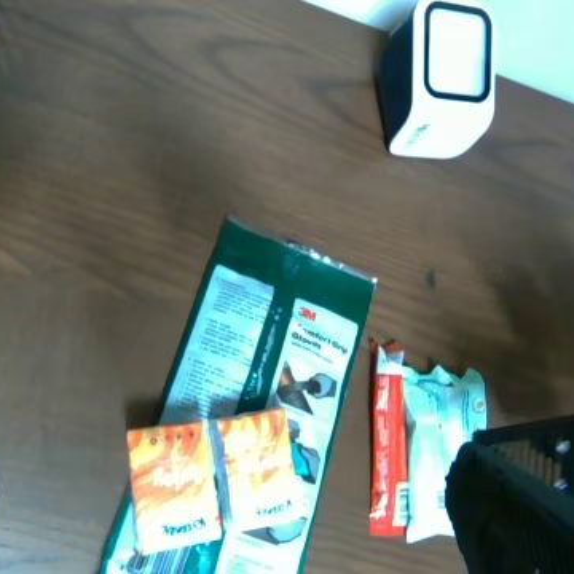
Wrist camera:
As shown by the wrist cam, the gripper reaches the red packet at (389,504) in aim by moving down.
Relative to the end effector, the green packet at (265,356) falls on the right.
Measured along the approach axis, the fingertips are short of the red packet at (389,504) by 211 millimeters.
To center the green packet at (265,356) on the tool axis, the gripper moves 36 millimeters right and 152 millimeters down.
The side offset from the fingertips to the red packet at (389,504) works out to 132 millimeters right.
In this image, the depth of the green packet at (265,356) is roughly 402 millimeters.
